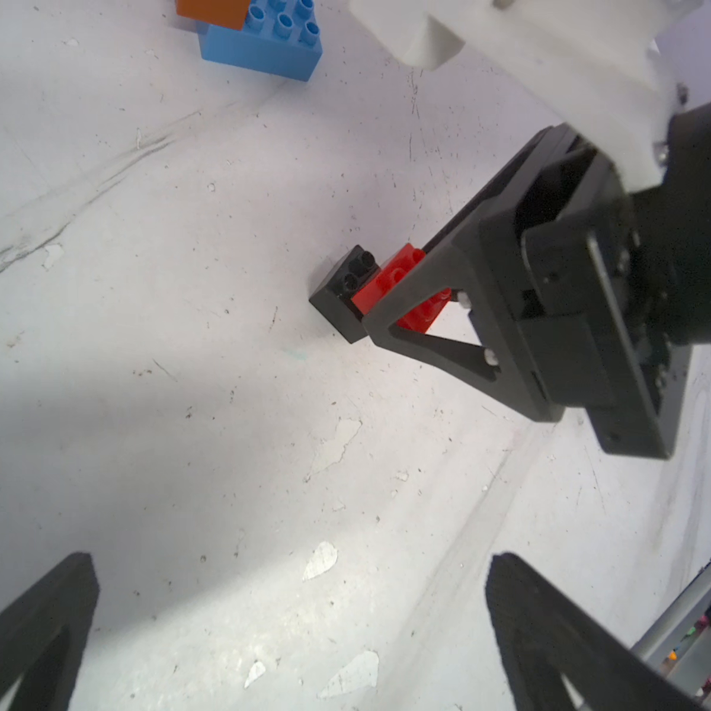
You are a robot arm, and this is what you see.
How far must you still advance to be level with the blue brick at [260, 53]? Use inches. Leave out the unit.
7.6
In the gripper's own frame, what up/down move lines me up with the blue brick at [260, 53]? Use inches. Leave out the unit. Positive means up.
4.9
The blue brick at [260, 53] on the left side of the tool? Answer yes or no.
Yes.
